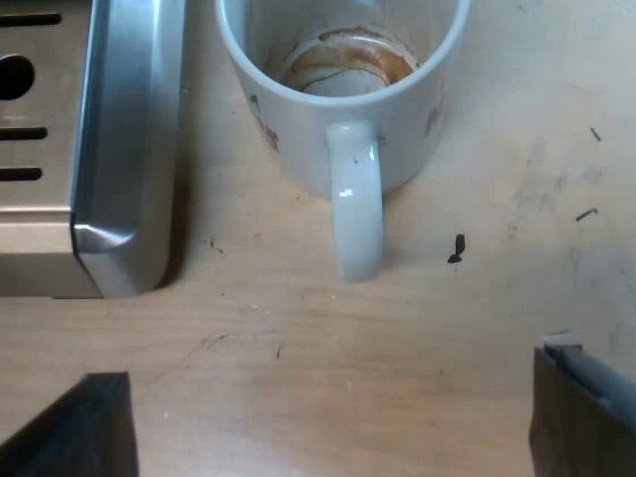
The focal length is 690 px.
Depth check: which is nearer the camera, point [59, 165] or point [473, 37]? point [59, 165]
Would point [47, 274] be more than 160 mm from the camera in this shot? yes
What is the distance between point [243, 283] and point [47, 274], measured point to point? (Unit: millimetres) 78 mm
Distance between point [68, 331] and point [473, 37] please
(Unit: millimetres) 223 mm
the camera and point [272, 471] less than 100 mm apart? no
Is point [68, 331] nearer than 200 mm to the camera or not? no
